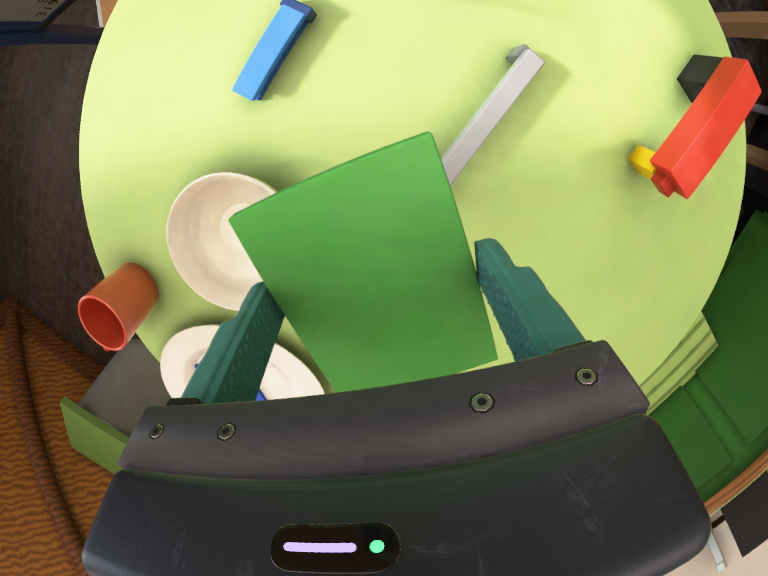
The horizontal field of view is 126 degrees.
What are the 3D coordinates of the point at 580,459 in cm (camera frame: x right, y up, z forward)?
(2.9, -2.6, 4.2)

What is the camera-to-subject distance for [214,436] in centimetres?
6.1

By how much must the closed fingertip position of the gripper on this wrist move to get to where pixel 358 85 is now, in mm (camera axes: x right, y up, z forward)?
(-21, 195, 149)

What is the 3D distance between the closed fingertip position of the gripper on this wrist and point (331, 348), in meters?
0.039

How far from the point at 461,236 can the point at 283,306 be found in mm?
82

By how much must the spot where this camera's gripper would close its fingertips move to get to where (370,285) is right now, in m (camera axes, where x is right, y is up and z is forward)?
(-0.001, -0.003, -0.008)

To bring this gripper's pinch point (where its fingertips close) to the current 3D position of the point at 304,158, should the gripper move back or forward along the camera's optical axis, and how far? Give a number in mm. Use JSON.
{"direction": "forward", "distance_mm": 186}

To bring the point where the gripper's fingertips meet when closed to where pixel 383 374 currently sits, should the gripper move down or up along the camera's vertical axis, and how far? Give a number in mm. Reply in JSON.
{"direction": "down", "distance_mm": 47}

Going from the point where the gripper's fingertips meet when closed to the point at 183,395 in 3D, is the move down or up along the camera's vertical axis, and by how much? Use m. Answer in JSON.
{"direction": "down", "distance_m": 0.037}

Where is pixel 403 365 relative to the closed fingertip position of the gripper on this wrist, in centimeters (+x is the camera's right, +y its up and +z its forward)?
(1.4, -4.2, 1.6)

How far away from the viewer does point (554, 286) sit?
16.57 inches

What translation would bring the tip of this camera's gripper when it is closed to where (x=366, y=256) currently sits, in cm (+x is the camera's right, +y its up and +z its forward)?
(-0.3, 0.9, -1.4)

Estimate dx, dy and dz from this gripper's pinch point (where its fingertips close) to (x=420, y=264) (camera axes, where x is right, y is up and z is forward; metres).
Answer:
(0.019, 0.006, -0.012)

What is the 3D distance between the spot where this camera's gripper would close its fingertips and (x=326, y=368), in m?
0.053

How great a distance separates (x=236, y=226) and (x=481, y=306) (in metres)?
0.110

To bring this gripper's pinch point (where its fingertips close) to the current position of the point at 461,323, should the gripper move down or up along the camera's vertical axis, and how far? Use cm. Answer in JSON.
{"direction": "down", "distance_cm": 2.0}

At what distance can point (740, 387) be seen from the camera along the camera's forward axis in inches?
28.54

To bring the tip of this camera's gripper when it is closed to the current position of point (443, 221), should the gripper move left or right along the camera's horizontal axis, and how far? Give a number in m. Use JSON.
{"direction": "right", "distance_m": 0.027}

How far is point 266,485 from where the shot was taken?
50 millimetres

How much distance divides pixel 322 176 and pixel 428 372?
0.352ft
